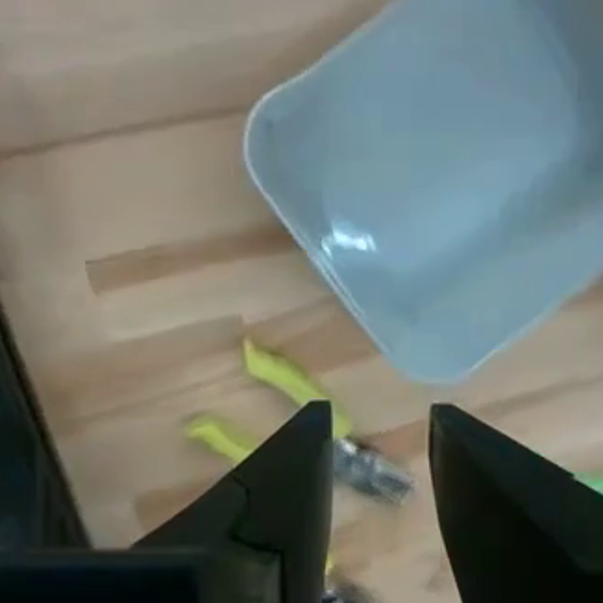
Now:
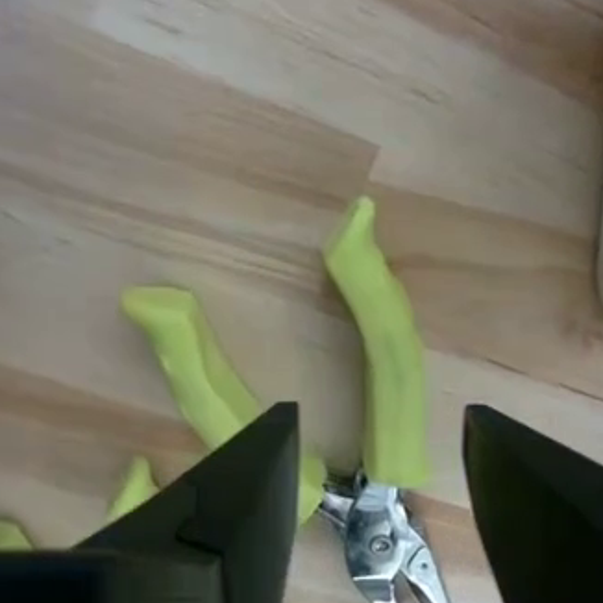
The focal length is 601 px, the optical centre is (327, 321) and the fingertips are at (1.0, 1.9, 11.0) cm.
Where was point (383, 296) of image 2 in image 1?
[278, 368]
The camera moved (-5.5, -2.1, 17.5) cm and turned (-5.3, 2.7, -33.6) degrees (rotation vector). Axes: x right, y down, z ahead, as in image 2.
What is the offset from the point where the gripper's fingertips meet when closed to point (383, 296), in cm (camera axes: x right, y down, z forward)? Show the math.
Same point in image 1: (278, 368)
Lens distortion: small
Without the rotation = (278, 368) rotated by (5.3, -2.7, 33.6) degrees = (249, 272)
Parallax in x = 249 - 383 = -134 px
Pixels from centre = 249 - 327 = -78 px
Depth = (focal length * move right - pixels from centre * move ahead) / parallax = (601 * (-5.5) - (-78) * 17.5) / (-134) = (-3305.5 - (-1365)) / (-134) = -1940.5 / (-134) = 14.5 cm
Right of the camera = (x - centre x) * depth / focal length = (383 - 327) * 14.5 / 601 = 1.4 cm
Down from the camera = (y - centre y) * depth / focal length = (296 - 321) * 14.5 / 601 = -0.6 cm
From the fingertips = (right, down, depth) - fingertips = (1.4, -0.6, 14.5) - (1.0, 1.9, 11.0) = (0.4, -2.5, 3.5) cm
Would closing now pinch that exact spot? no
